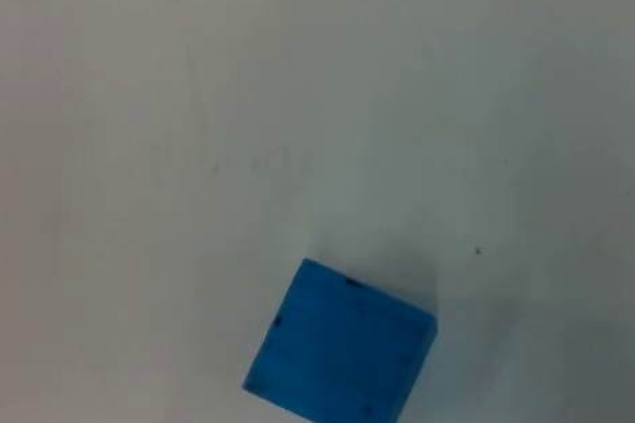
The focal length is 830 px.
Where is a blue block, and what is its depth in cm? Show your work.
Position in the image: (341, 356)
Edge pixels: (273, 322), (411, 386)
Size in pixels = √((411 − 273)² + (386 − 322)²) = 152 px
Actual size ≈ 5.2 cm
Distance = focal length × actual size / size in pixels = 830 × 5.2 / 152 = 28.4 cm
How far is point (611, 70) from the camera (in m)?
0.341
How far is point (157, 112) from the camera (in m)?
0.350
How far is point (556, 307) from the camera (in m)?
0.328
